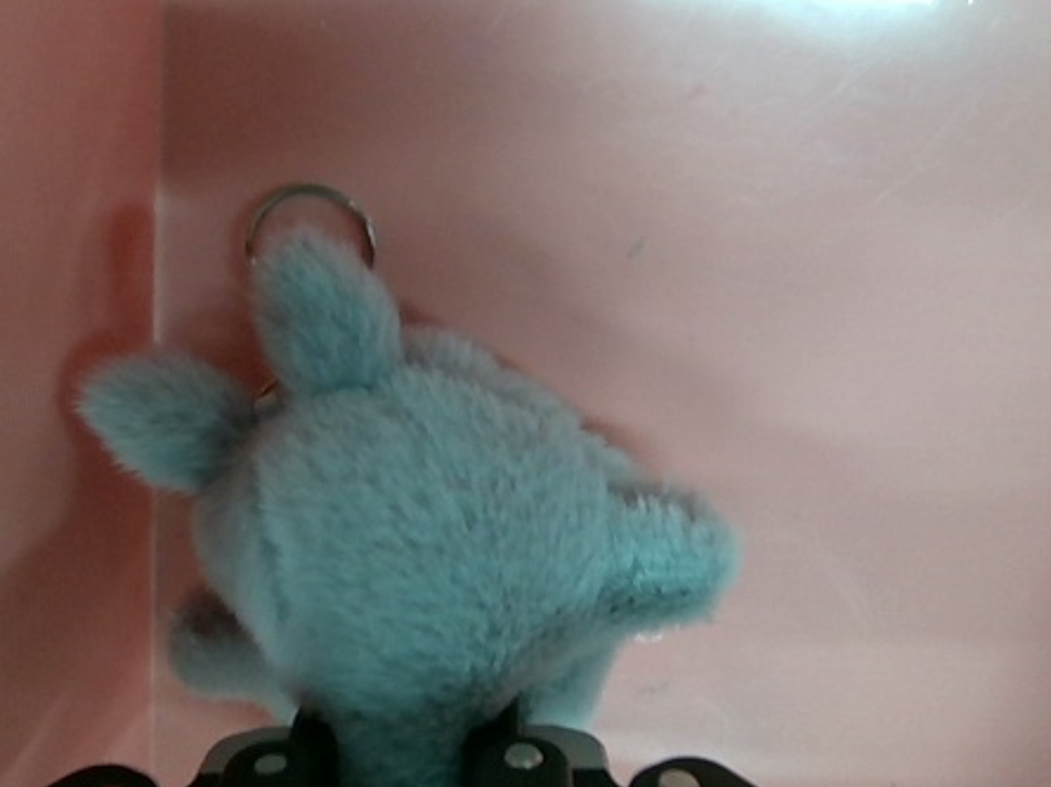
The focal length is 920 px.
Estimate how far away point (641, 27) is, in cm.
15.3
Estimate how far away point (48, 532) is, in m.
0.153
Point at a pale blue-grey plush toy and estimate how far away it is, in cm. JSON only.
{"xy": [428, 549], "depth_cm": 12.5}
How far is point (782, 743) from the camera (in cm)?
21.1
